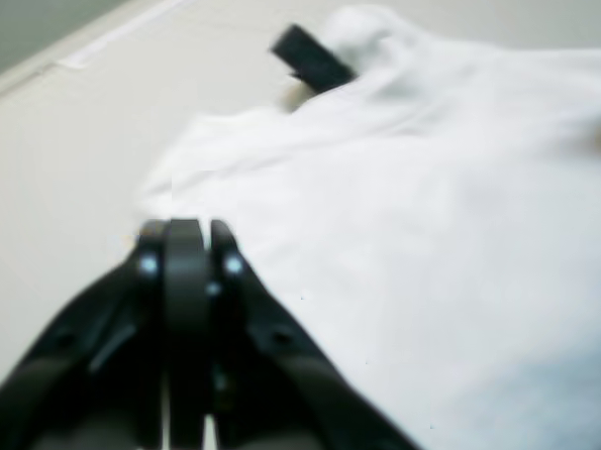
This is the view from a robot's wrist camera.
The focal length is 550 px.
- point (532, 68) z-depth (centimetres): 35
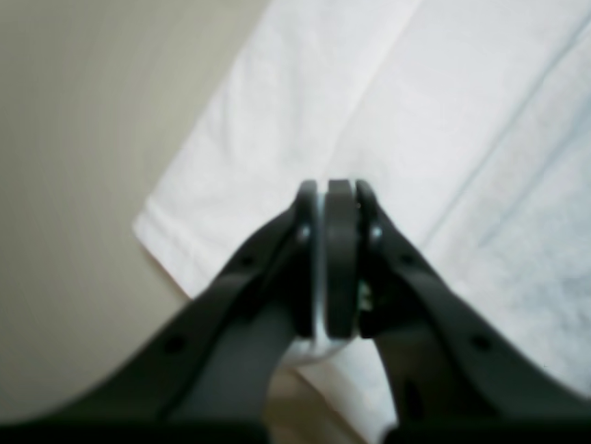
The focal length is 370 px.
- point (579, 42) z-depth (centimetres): 15
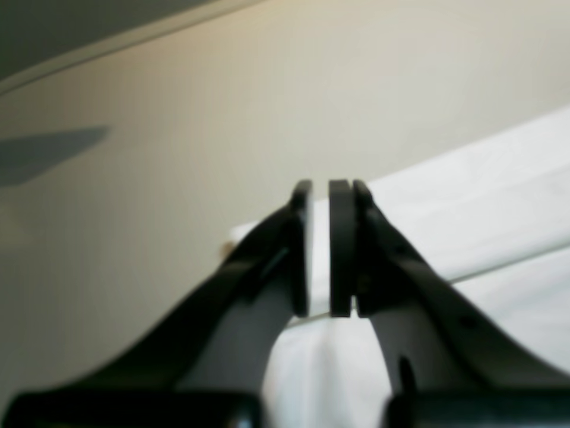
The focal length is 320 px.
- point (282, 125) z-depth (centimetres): 31
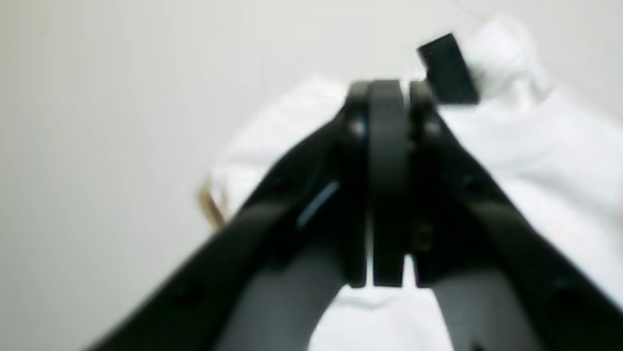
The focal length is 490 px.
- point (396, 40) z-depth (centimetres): 32
